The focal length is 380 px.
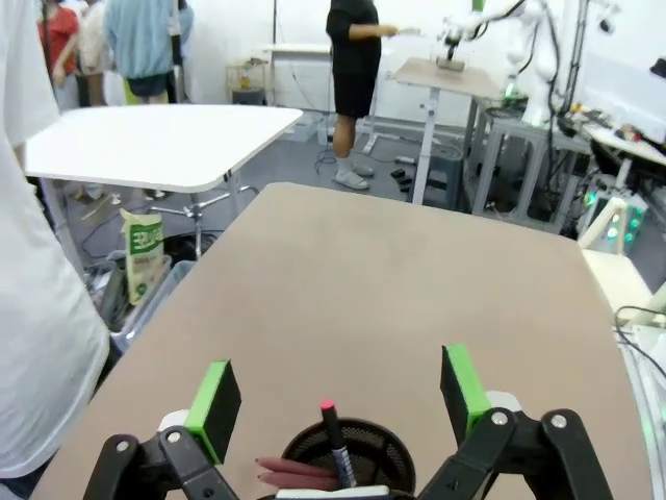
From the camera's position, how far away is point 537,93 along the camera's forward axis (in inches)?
66.95

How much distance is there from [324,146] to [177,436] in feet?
10.909

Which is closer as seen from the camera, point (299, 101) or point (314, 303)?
point (314, 303)

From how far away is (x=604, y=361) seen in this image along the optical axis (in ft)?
1.255

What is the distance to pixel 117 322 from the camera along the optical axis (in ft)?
4.552

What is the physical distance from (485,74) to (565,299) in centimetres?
234.4

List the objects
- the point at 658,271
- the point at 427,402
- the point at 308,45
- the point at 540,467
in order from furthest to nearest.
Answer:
the point at 308,45, the point at 658,271, the point at 427,402, the point at 540,467

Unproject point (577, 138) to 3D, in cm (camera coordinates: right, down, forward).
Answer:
(137.4, -68.0, 176.3)

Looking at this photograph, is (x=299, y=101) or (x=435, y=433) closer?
(x=435, y=433)

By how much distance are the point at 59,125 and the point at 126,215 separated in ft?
1.546

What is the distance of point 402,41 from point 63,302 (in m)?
3.442

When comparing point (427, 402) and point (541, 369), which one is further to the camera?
point (541, 369)

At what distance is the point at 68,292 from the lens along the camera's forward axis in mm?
404

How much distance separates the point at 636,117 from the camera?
5.131 feet

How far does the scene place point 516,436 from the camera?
0.286ft

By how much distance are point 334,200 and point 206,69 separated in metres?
3.752

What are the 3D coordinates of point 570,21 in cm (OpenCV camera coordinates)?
(166.8, -167.3, 191.7)

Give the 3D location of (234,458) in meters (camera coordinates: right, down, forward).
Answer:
(-0.088, 0.176, 0.291)

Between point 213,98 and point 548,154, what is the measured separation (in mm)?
3368

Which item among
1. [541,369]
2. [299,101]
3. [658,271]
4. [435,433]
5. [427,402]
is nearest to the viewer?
[435,433]

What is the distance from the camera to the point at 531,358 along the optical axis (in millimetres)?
392

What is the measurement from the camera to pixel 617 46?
80.17 inches

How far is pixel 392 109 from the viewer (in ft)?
11.413
